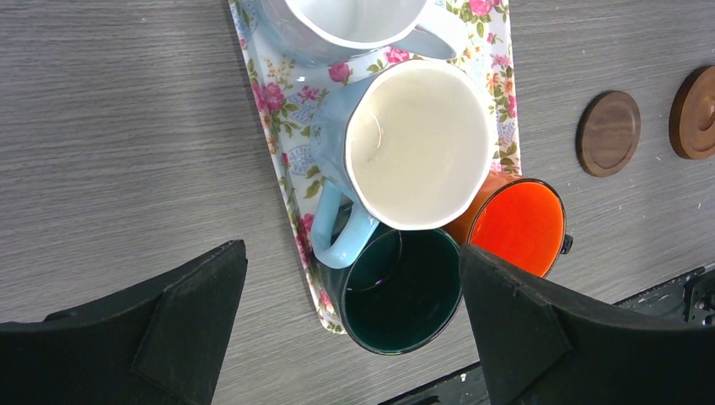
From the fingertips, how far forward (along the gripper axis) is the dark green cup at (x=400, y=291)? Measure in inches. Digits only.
2

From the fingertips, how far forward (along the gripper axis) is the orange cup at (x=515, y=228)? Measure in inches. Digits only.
3

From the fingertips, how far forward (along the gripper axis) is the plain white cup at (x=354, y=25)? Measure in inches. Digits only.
7

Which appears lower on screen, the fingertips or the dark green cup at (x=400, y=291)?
the dark green cup at (x=400, y=291)

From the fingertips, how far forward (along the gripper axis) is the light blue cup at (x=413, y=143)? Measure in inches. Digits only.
4

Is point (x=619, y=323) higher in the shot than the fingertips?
no

